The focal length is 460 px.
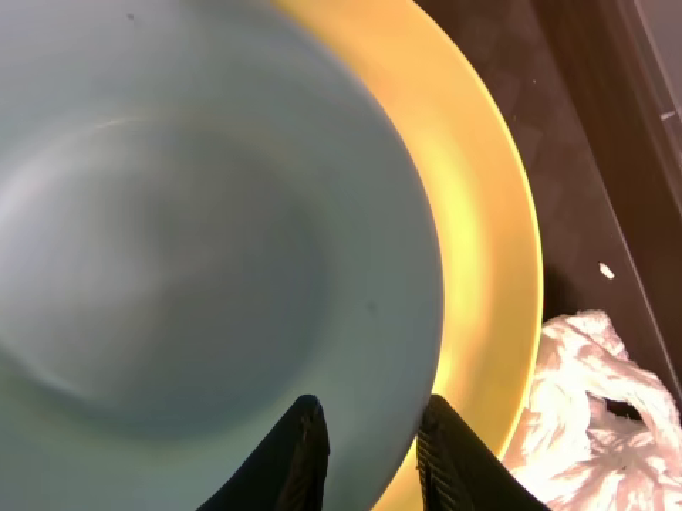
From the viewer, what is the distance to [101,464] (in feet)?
0.426

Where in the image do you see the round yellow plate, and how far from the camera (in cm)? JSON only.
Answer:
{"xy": [489, 256], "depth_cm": 12.5}

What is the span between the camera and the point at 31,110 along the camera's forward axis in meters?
0.120

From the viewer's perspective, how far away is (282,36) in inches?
4.12

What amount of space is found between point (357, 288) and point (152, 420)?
7.1 cm

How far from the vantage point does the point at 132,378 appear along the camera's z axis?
134 millimetres

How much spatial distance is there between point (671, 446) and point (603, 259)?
0.055 m

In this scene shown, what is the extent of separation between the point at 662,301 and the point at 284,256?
4.61 inches

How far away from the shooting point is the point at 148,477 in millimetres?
130

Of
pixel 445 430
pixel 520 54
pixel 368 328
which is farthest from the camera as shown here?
pixel 520 54

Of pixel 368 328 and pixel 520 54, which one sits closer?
pixel 368 328

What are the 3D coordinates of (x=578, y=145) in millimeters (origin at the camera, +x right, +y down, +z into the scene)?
(74, -34, 140)

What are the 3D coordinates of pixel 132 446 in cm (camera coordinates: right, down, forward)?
(-5.9, 5.4, 13.2)

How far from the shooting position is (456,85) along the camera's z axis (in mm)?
117

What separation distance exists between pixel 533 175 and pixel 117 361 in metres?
0.134

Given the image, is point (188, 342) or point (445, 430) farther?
point (188, 342)

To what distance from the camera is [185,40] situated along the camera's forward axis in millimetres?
109

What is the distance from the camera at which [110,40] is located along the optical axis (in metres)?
0.111

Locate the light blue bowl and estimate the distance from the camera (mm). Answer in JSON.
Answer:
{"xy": [162, 243], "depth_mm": 132}
